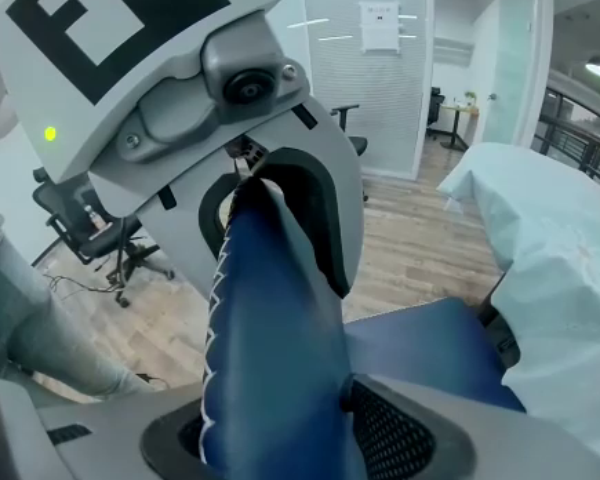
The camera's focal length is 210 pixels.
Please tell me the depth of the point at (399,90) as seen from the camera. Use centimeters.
About 161.9 centimeters.
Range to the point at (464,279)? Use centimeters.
It's roughly 99.4 centimeters from the lens.
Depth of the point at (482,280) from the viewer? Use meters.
Looks like 0.966 meters.
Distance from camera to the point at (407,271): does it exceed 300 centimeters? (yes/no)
No.
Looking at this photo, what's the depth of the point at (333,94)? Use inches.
Close to 75.2 inches.
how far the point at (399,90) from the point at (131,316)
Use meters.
I'd say 2.758 meters.
